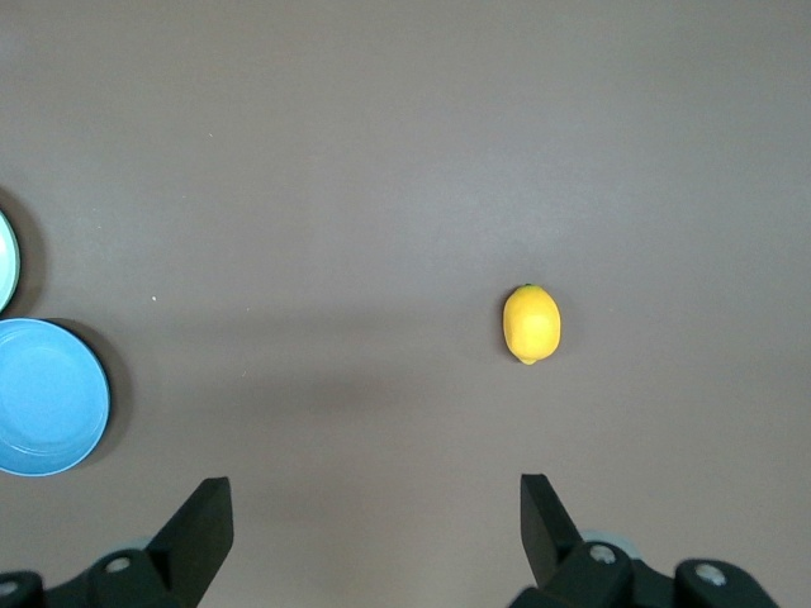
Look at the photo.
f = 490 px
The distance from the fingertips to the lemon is 0.413 m.
